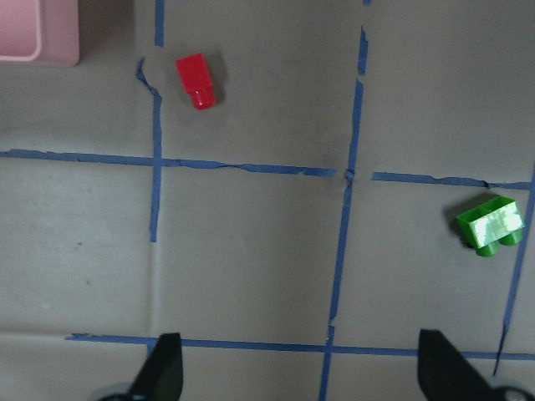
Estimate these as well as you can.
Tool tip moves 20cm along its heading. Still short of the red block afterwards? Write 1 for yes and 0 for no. 1
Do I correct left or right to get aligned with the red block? left
